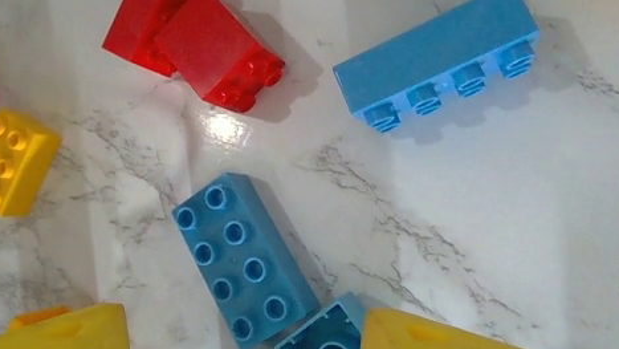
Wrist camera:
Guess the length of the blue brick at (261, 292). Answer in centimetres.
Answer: 6.1
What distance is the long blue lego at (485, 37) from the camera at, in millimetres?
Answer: 165
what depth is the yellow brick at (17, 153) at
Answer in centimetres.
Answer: 26.3
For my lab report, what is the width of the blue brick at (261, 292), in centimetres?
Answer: 3.4
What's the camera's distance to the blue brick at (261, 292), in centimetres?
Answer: 19.9
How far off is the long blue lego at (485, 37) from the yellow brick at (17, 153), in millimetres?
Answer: 218
